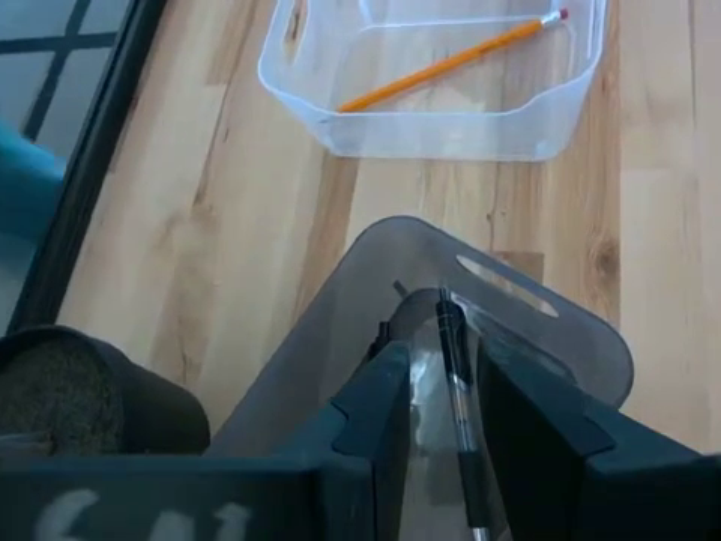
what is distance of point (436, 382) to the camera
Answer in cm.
28.6 cm

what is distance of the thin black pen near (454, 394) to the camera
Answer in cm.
28.0 cm

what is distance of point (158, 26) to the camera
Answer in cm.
47.5 cm

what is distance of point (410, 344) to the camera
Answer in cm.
29.7 cm

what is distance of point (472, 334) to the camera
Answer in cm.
28.7 cm

